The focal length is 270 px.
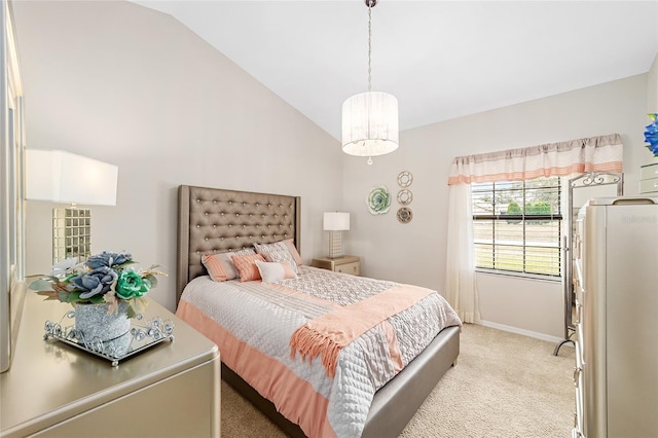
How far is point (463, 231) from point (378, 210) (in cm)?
123

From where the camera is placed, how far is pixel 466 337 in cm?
301

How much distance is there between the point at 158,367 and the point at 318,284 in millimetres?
1873

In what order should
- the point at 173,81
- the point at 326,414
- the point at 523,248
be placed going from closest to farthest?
the point at 326,414 → the point at 173,81 → the point at 523,248

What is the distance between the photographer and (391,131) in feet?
6.60

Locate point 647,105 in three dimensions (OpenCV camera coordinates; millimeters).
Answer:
(2784, -994, 2402)

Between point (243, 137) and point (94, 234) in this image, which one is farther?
point (243, 137)

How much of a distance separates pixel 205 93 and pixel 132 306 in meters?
2.72

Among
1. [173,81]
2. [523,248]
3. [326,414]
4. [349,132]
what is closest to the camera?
[326,414]

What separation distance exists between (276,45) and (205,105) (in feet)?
3.11

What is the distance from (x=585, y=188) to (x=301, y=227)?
314 cm

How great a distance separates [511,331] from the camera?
10.2 ft

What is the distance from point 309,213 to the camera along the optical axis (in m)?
4.05

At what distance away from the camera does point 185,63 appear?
273 centimetres

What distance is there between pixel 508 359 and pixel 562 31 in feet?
9.19

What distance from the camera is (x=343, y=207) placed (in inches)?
181

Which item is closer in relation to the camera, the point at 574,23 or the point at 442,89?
the point at 574,23

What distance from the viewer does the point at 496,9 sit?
207 cm

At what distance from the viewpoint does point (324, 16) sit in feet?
7.62

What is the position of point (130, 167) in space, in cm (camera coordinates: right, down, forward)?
(-172, -45, 238)

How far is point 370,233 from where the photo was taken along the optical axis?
428 cm

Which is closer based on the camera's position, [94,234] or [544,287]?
[94,234]

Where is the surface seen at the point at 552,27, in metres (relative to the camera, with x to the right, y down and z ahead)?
(1.74, -1.49, 2.14)
